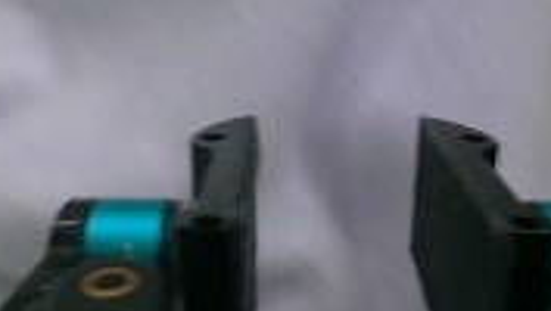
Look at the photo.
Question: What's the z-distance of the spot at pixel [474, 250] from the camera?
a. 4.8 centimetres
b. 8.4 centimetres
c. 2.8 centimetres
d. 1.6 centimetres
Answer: b

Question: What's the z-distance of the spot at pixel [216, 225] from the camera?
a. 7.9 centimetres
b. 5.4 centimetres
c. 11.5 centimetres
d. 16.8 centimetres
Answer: a

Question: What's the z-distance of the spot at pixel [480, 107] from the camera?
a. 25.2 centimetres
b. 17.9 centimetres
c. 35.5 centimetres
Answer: b

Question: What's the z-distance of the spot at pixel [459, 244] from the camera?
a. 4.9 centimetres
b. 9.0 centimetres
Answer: b

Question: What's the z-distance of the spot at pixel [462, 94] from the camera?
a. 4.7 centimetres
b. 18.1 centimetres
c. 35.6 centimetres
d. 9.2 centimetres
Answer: b

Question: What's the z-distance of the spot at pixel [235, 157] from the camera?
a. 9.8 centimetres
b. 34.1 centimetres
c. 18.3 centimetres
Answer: a

